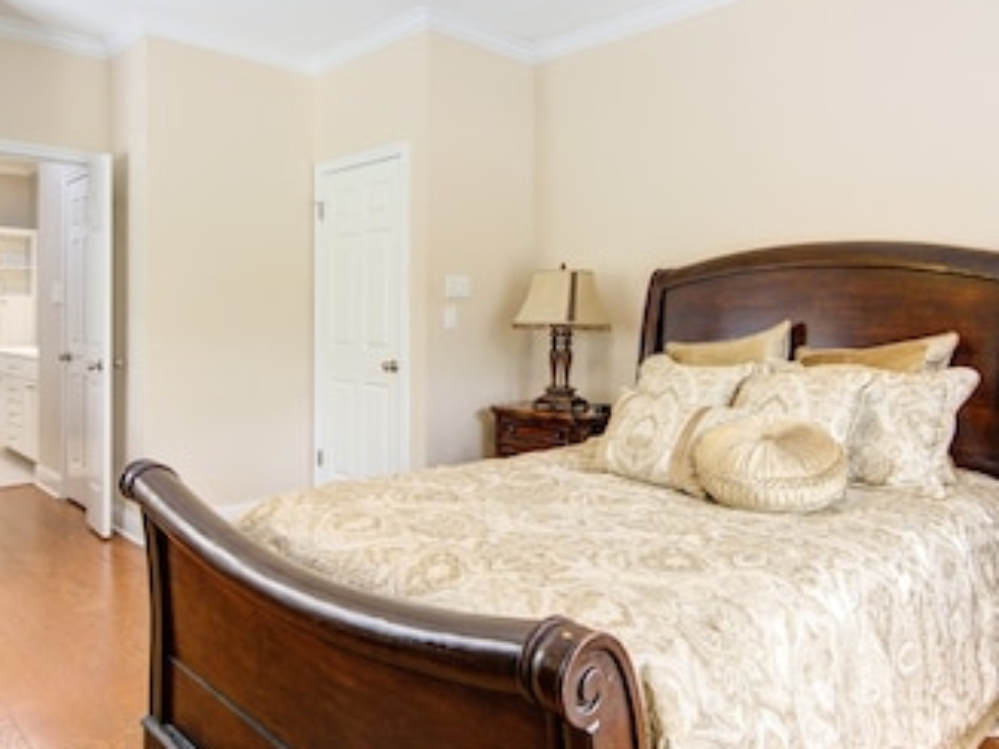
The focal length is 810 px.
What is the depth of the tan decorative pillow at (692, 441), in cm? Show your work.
Edges: (728, 407), (681, 493)
Physical span ≈ 28.7 cm
Apparent span = √((728 − 681)² + (493 − 407)²) = 98 px
Distance from the camera = focal length × physical span ÷ apparent span = 810 × 28.7 ÷ 98 = 237.2 cm
